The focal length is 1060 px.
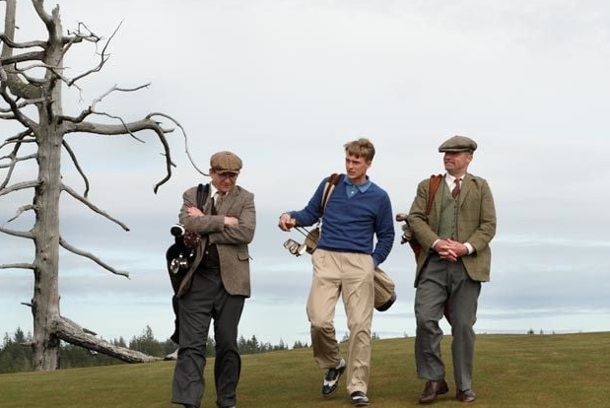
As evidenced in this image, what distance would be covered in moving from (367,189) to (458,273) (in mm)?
1227

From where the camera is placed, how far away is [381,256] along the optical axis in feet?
35.2

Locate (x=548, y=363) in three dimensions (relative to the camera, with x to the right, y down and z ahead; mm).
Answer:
(3056, 2000, 13458)

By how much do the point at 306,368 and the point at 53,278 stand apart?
1013 cm

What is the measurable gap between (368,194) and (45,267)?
43.7 feet

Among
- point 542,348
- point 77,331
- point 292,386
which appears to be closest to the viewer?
point 292,386

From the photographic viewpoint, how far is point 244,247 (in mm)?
10461

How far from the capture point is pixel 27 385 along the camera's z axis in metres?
14.1

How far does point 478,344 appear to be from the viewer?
16.3m

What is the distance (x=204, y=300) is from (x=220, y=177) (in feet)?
3.94

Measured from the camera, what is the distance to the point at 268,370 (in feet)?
46.5

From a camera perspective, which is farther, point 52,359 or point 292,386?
point 52,359

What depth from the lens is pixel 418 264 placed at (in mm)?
10874

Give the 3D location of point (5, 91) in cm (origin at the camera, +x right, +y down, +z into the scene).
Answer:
(-619, -233, 2182)

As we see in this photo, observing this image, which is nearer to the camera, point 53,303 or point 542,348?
point 542,348

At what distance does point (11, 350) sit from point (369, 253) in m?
56.0

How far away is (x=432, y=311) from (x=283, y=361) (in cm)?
490

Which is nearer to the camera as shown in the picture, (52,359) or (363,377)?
(363,377)

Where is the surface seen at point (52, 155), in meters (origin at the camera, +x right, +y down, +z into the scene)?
(-5.41, -1.05, 22.66)

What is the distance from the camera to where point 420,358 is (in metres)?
10.7

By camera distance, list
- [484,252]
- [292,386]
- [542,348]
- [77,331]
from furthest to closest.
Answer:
[77,331] → [542,348] → [292,386] → [484,252]

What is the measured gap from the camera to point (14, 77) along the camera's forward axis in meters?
22.8

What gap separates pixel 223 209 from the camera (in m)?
10.4
